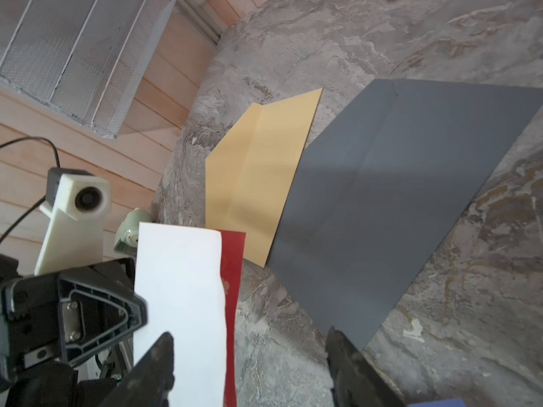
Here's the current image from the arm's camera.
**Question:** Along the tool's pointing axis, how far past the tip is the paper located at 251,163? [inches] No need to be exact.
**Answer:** 11 in

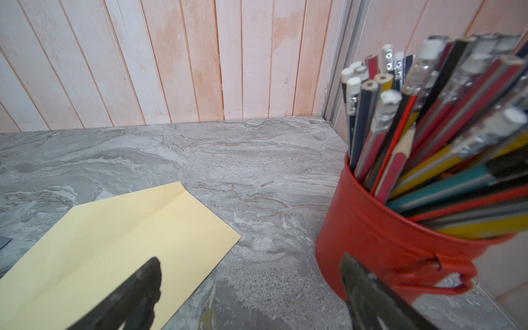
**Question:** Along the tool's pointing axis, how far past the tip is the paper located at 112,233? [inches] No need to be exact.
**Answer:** 4 in

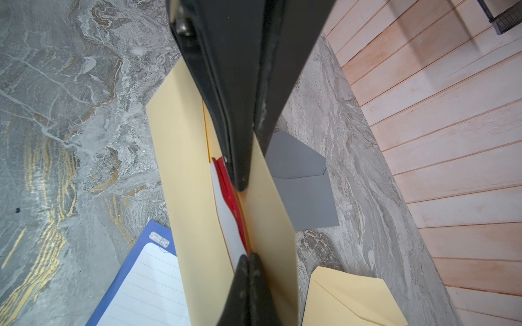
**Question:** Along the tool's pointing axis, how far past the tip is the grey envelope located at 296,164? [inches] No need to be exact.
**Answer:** 10 in

